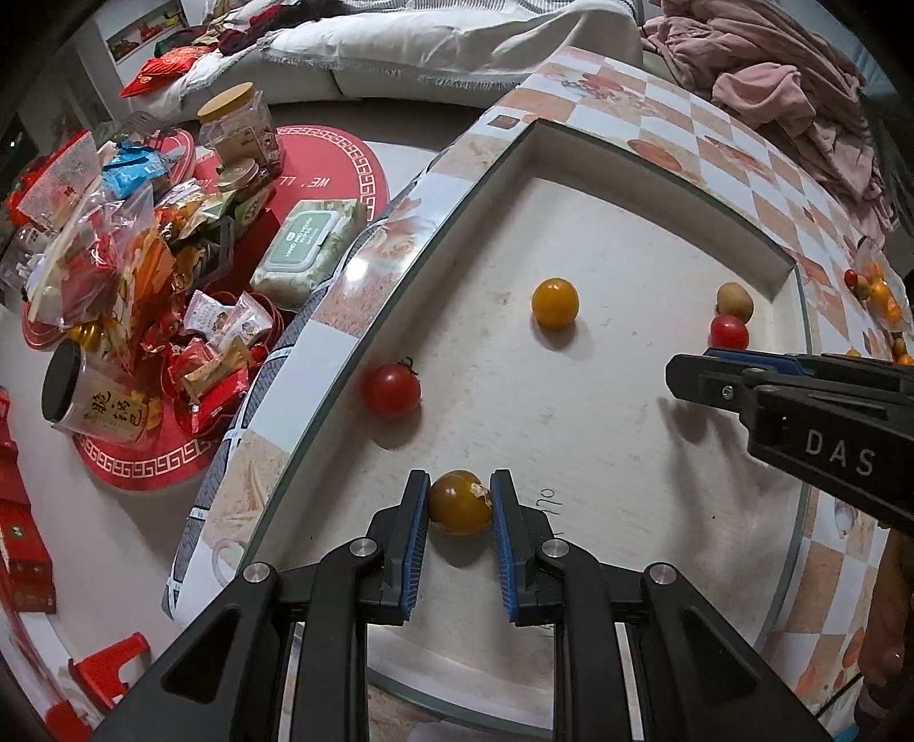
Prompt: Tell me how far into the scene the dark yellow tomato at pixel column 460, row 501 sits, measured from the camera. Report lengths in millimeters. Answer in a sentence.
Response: In camera coordinates, the dark yellow tomato at pixel column 460, row 501 has a depth of 111 mm.

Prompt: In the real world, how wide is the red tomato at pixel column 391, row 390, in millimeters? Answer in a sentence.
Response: The breadth of the red tomato at pixel column 391, row 390 is about 23 mm.

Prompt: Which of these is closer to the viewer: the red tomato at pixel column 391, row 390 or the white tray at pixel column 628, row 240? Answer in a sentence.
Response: Looking at the red tomato at pixel column 391, row 390 and the white tray at pixel column 628, row 240, the camera sits closer to the red tomato.

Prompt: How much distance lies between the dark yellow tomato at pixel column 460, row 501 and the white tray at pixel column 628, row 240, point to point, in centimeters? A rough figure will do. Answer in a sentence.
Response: In the real scene, the dark yellow tomato at pixel column 460, row 501 and the white tray at pixel column 628, row 240 are separated by 18 cm, point to point.

